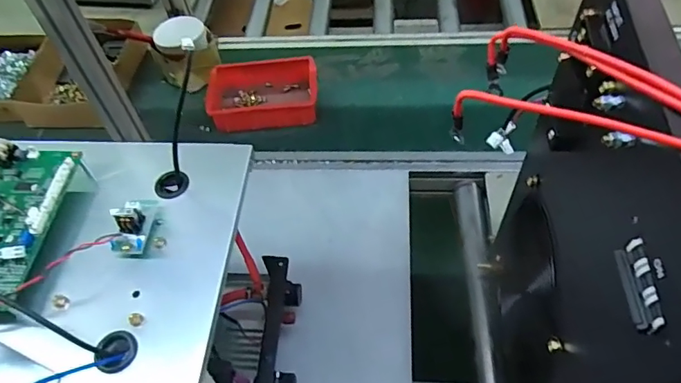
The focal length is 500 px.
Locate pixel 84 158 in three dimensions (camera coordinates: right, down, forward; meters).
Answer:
(-0.237, -0.030, 0.463)

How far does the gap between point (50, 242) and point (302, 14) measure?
4.112 feet

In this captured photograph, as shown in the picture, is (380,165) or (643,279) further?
(380,165)

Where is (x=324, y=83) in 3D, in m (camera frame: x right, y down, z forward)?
(-0.031, -0.216, 0.997)

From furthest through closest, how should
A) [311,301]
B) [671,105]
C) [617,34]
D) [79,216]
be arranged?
[311,301], [79,216], [617,34], [671,105]

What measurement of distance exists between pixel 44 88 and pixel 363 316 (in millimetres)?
829

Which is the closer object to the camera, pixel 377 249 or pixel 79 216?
pixel 79 216

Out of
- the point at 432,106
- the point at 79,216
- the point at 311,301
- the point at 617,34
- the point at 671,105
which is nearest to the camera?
the point at 671,105

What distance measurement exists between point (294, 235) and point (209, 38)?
479 millimetres

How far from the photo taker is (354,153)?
2.950 feet

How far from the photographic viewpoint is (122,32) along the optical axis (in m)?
0.936

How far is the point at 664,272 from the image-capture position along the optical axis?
254 millimetres

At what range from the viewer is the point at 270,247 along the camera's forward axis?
761mm

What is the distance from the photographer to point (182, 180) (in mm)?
454

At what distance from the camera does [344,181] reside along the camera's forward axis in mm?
850

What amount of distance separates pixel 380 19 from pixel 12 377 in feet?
3.423

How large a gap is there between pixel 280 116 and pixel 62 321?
59.5 cm

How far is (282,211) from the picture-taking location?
80.6 centimetres

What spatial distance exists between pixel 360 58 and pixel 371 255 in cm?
46.3

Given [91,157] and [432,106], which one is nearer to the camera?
[91,157]

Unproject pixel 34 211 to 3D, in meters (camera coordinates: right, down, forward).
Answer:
(-0.255, 0.016, 0.417)

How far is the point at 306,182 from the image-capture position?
84.7 centimetres

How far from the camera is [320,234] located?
791 millimetres
